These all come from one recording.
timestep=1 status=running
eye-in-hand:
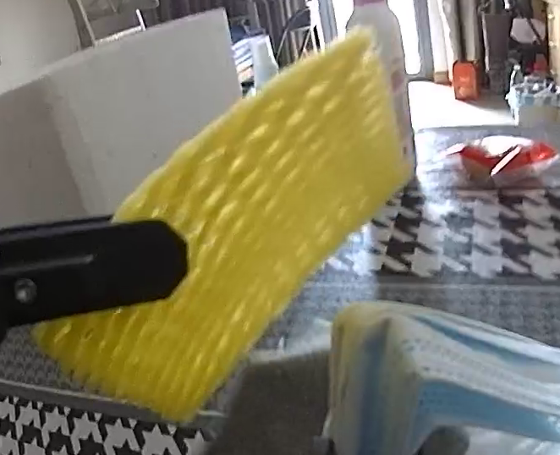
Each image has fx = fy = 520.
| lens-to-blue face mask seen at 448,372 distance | 100 mm |
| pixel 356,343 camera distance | 106 mm |
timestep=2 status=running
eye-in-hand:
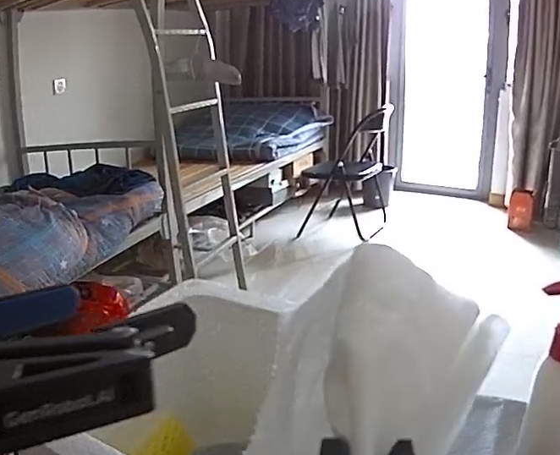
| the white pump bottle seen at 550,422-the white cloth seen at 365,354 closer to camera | The white cloth |
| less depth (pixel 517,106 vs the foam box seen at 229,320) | The foam box seen at 229,320 |
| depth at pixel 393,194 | 3809 mm |
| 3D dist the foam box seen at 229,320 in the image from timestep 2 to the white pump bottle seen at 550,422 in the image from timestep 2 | 217 mm |
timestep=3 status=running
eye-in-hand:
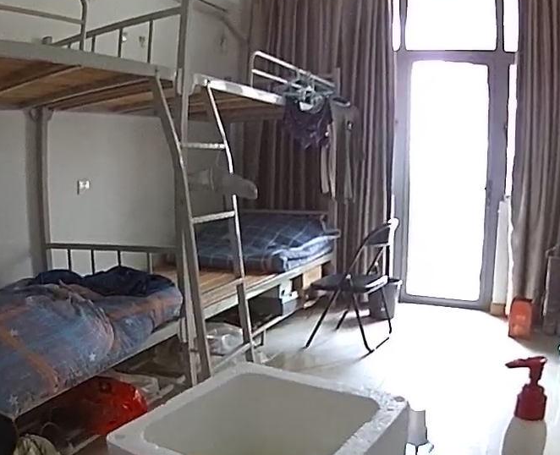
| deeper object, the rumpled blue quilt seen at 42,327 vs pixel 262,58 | Pixel 262,58 |
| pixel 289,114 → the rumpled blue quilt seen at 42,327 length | 2078 mm |
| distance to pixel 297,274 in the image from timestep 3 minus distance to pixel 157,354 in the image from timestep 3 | 810 mm |
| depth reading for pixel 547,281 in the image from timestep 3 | 2980 mm |
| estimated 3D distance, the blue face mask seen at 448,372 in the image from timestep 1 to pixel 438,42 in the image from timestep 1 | 3885 mm |
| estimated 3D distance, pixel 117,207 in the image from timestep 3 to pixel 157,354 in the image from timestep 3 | 1065 mm |
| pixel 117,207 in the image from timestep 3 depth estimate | 3146 mm |
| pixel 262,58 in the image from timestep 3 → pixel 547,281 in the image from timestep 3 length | 2205 mm |
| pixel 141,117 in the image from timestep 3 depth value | 3288 mm |
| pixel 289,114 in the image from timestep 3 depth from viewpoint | 3064 mm |
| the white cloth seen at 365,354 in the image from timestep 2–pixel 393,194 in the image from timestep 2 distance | 3792 mm |
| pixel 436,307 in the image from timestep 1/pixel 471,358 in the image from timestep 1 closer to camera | Pixel 471,358 in the image from timestep 1 |
